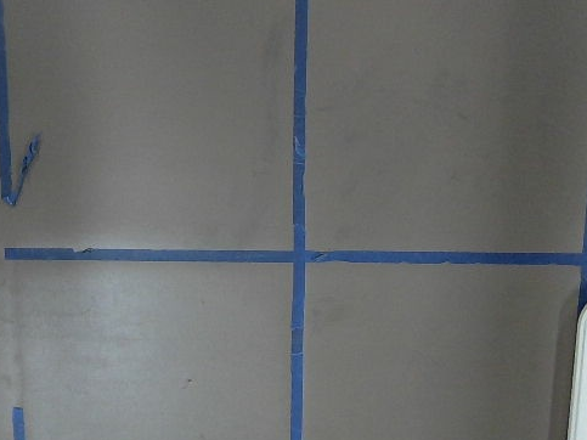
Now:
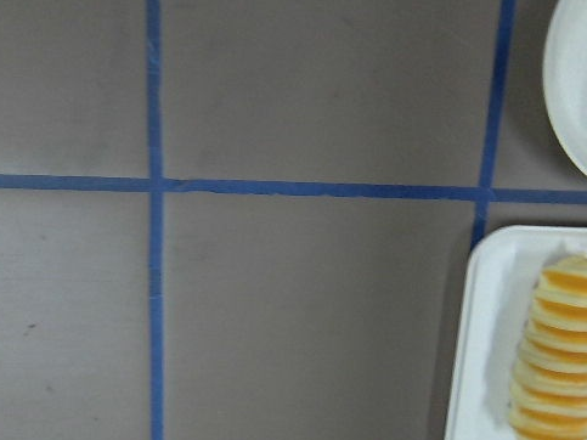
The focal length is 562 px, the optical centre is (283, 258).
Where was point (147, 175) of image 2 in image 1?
[292, 248]
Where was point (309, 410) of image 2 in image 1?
out of view
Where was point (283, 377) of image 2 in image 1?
[409, 427]
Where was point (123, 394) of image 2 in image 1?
out of view
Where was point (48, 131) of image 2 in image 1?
[211, 214]
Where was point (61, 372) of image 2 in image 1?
[211, 422]
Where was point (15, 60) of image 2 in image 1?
[188, 157]
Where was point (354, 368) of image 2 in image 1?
[474, 419]
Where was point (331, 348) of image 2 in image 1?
[452, 400]
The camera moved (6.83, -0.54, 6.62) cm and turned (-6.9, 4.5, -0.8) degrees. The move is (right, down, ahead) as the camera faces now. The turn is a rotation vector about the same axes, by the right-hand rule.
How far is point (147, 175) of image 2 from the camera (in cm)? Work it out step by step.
Match in image 1: (292, 248)
Lens distortion: small
Without the rotation = (292, 248) rotated by (6.9, -4.5, 0.8) degrees = (248, 180)
Disparity in x = 248 - 147 = 101 px
Pixels from centre = 248 - 283 = -35 px
Depth = (focal length * move right - pixels from centre * move ahead) / disparity = (562 * 6.83 - (-35) * 6.62) / 101 = (3838.46 - (-231.7)) / 101 = 4070.16 / 101 = 40.3 cm
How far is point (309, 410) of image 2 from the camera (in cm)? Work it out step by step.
Match in image 1: out of view, so can't triangulate
Estimated depth ≈ 45.4 cm
